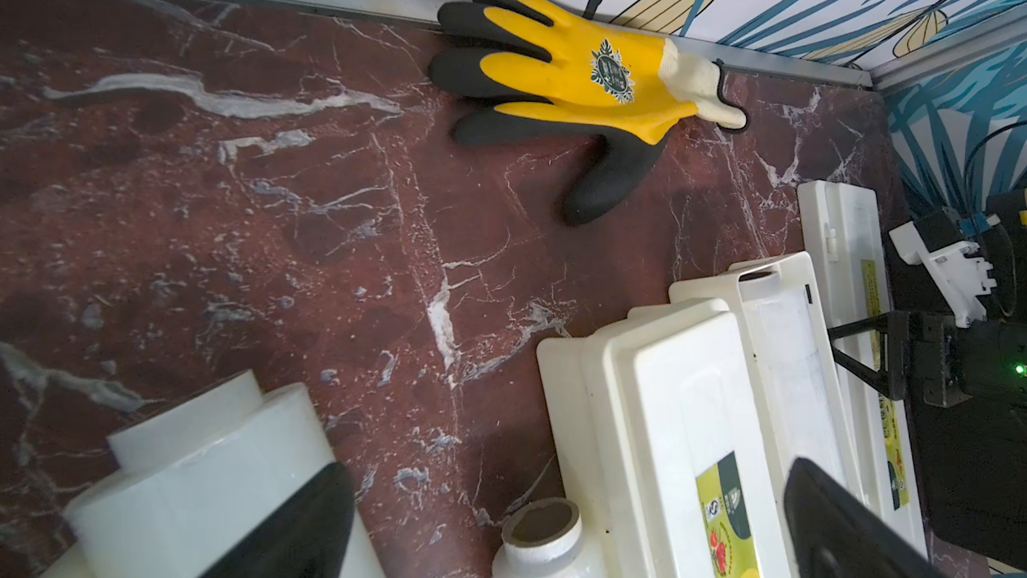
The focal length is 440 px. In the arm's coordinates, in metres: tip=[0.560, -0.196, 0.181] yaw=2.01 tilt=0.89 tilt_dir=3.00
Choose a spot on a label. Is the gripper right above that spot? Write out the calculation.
Label: at (731, 545)
Where the gripper would land: (394, 403)
Offset right in the picture ≈ 0.135 m
Offset up in the picture ≈ -0.059 m
Picture right, in the arm's axes = (cos(yaw), sin(yaw)) = (cos(2.01), sin(2.01)) = (-0.425, 0.905)
Picture up, in the arm's axes = (-sin(yaw), cos(yaw)) = (-0.905, -0.425)
Move = offset right × picture right + offset up × picture up = 0.135 × (-0.425, 0.905) + (-0.059) × (-0.905, -0.425) = (-0.004, 0.147) m
New position = tip + move = (0.560, -0.196) + (-0.004, 0.147) = (0.556, -0.049) m
Length of the move = √((-0.004)² + 0.147²) = 0.147 m
Lined up (within 0.02 m)? 0.147 ≥ 0.02, so no
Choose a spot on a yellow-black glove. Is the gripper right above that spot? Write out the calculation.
Yellow-black glove: at (583, 77)
Where the gripper would land: (394, 403)
Offset right in the picture ≈ 0.096 m
Offset up in the picture ≈ 0.186 m
Picture right, in the arm's axes = (cos(yaw), sin(yaw)) = (cos(2.01), sin(2.01)) = (-0.425, 0.905)
Picture up, in the arm's axes = (-sin(yaw), cos(yaw)) = (-0.905, -0.425)
Move = offset right × picture right + offset up × picture up = 0.096 × (-0.425, 0.905) + 0.186 × (-0.905, -0.425) = (-0.209, 0.008) m
New position = tip + move = (0.560, -0.196) + (-0.209, 0.008) = (0.351, -0.188) m
Length of the move = √((-0.209)² + 0.008²) = 0.209 m
Lined up (within 0.02 m)? 0.209 ≥ 0.02, so no
